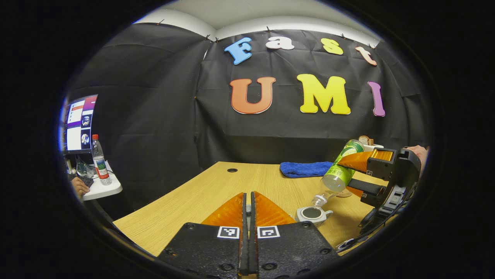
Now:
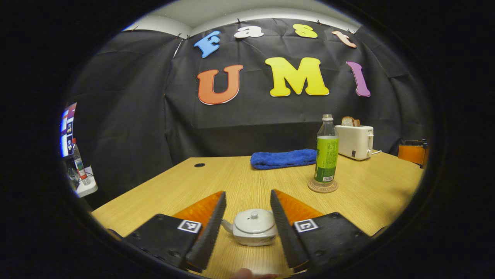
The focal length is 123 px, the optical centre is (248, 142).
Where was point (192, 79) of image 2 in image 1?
[225, 85]
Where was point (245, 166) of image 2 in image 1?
[276, 173]
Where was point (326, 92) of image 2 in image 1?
[348, 111]
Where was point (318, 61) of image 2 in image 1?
[343, 80]
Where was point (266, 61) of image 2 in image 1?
[297, 77]
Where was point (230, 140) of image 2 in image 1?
[260, 149]
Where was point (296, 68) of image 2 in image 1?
[324, 86]
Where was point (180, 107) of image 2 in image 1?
[211, 112]
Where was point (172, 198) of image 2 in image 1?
[219, 202]
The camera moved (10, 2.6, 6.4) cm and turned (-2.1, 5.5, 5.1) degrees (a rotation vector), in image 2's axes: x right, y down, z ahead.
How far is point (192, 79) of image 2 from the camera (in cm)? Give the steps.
Match in image 1: (225, 85)
Lens distortion: too large to triangulate
Estimated depth ≈ 67.3 cm
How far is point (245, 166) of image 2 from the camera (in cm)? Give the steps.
Match in image 1: (276, 173)
Lens distortion: too large to triangulate
Estimated depth ≈ 49.6 cm
